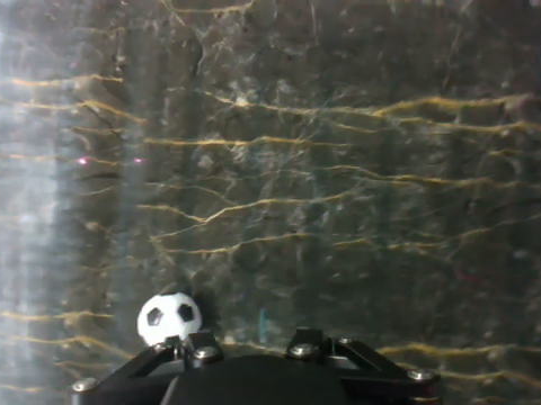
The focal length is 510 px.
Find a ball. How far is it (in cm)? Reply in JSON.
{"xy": [168, 317], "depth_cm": 27.9}
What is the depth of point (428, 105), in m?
0.303
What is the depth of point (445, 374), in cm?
30.6
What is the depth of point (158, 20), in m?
0.312
